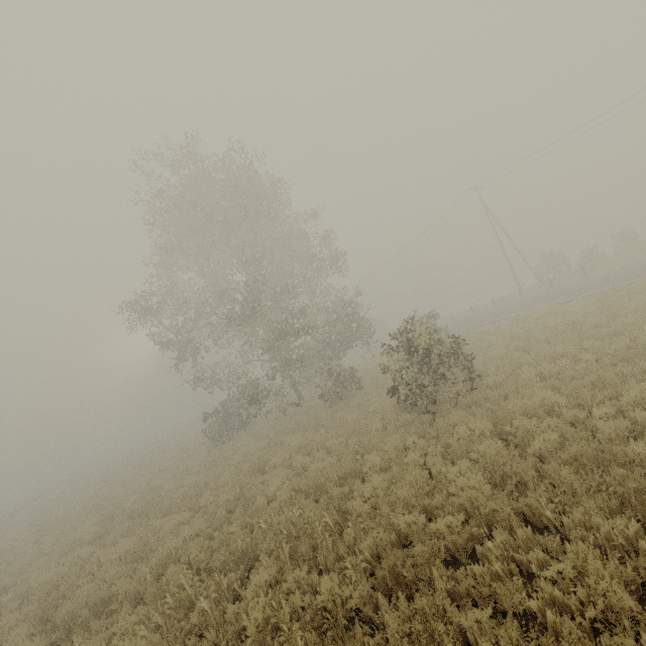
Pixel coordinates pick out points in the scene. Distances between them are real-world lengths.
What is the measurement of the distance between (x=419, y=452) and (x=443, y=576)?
416cm

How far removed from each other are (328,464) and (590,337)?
895 centimetres

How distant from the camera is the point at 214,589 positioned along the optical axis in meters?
6.30

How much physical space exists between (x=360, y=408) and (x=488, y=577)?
1103 cm

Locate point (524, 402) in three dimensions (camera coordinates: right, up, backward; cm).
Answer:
(483, -190, -775)

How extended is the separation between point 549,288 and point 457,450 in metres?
26.8

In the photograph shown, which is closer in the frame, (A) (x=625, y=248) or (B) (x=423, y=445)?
(B) (x=423, y=445)

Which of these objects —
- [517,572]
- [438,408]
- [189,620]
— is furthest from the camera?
[438,408]

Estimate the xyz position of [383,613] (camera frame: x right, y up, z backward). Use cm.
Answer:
(82, -396, -441)

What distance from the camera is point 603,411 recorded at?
6508 millimetres

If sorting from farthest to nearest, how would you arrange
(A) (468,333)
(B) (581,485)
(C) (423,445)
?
(A) (468,333) → (C) (423,445) → (B) (581,485)

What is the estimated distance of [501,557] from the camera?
175 inches

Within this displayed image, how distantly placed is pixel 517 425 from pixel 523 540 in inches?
115

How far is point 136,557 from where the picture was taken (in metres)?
9.48

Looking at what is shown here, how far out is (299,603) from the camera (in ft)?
16.2

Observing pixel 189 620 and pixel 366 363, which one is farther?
pixel 366 363

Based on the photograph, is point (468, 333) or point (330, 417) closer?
point (330, 417)

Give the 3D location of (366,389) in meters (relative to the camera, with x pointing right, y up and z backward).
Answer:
(2.41, -3.63, -17.73)

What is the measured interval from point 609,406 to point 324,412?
476 inches

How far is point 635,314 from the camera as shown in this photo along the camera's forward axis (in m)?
11.2

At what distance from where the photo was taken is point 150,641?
559 cm
